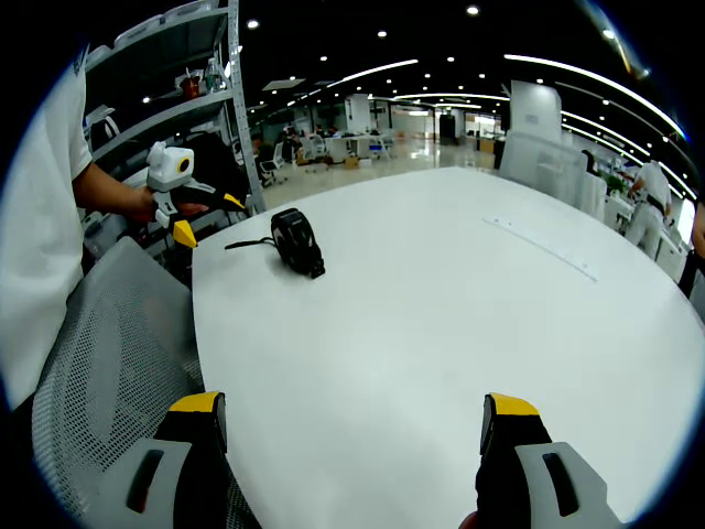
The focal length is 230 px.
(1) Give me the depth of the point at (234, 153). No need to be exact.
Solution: approximately 91 centimetres
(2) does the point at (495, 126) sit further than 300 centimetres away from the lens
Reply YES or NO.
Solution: YES
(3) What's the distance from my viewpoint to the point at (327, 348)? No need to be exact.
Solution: approximately 23 centimetres
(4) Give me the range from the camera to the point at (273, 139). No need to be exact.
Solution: approximately 470 centimetres
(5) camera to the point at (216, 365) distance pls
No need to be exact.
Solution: approximately 21 centimetres
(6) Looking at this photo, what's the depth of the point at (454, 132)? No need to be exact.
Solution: approximately 461 centimetres
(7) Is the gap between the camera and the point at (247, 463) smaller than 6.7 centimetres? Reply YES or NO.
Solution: NO
